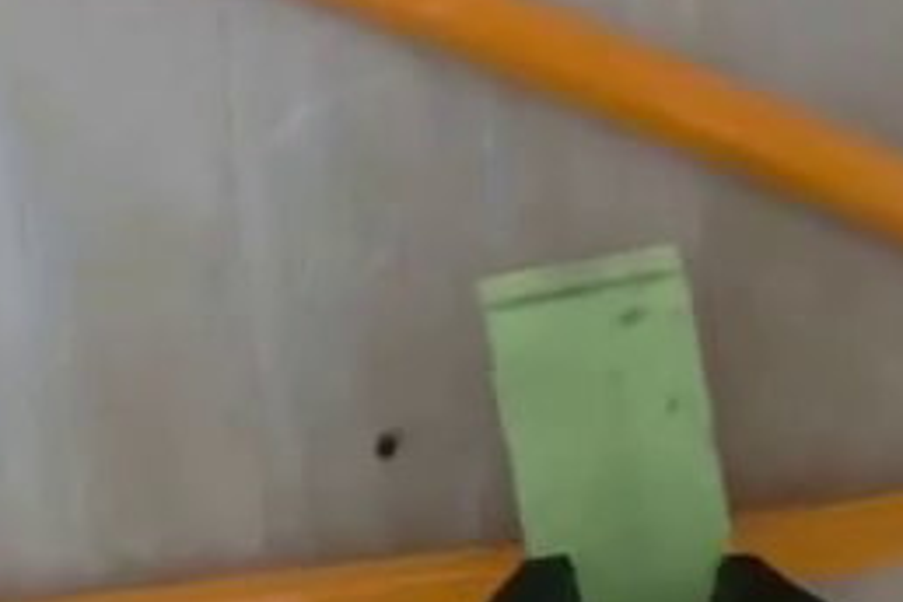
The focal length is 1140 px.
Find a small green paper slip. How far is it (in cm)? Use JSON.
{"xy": [603, 404], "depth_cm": 10.5}
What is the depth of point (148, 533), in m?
0.117
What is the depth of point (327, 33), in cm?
10.8
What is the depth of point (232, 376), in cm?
11.5
